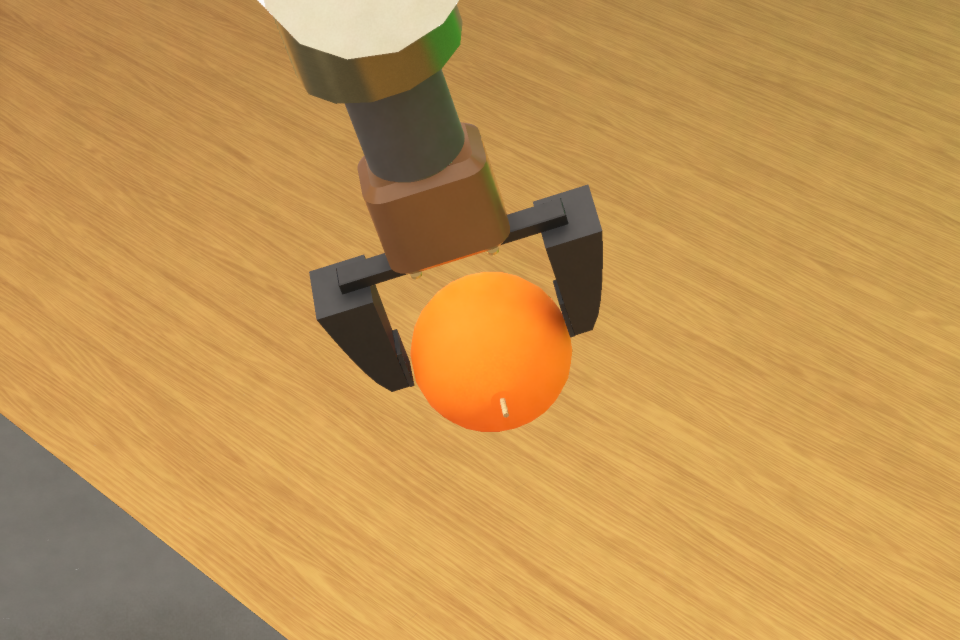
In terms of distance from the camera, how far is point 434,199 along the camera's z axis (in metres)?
1.071

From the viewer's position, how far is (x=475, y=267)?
11.346ft

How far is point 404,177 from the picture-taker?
3.482ft

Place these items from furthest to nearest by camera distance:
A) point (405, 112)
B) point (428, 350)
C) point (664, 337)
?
point (664, 337)
point (428, 350)
point (405, 112)

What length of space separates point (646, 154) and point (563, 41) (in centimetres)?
48.3

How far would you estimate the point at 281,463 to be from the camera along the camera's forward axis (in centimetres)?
298.5

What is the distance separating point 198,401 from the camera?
3118mm

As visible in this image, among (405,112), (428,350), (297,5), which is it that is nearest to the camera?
(297,5)

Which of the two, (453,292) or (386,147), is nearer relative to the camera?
(386,147)

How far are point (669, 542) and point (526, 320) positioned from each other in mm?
1730

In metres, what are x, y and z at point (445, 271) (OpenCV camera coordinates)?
(-0.046, -0.064, 3.447)

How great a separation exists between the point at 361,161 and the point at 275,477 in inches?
74.43

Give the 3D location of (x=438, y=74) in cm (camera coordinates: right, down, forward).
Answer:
(-1.7, -9.8, 104.7)

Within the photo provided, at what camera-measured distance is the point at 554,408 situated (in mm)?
3107

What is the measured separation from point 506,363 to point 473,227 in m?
0.072

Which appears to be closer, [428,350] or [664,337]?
[428,350]

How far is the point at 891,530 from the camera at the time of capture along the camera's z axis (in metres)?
2.858

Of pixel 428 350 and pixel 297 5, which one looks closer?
pixel 297 5

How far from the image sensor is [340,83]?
1016 millimetres

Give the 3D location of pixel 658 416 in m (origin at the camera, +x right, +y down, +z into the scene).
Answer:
(0.211, 0.114, 3.090)

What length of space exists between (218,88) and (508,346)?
9.722 feet

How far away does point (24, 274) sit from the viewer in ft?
11.262
